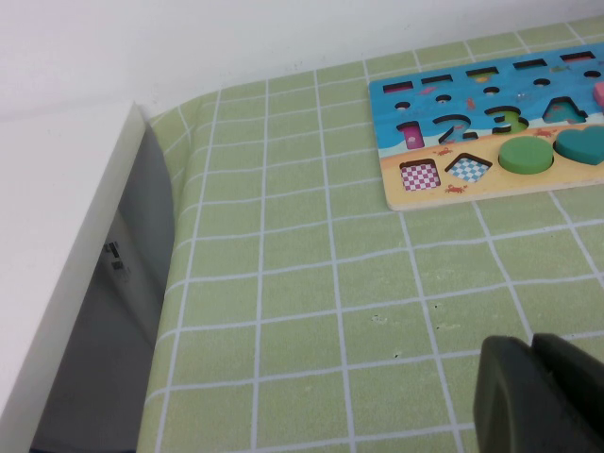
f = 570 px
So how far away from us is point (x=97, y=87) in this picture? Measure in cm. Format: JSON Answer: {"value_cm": 58.2}
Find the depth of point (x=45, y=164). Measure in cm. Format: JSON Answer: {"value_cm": 49.6}
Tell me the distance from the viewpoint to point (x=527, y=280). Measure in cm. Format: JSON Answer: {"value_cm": 32.2}
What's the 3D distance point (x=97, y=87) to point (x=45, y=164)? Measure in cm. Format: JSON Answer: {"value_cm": 12.5}
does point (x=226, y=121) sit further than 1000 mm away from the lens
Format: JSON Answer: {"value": false}
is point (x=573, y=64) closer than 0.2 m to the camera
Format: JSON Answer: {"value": false}
